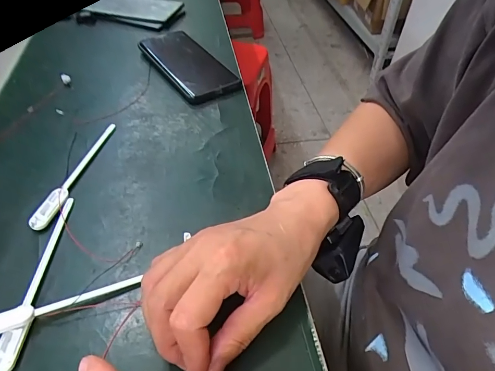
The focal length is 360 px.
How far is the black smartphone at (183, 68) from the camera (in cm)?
49.2
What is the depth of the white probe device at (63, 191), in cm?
34.4
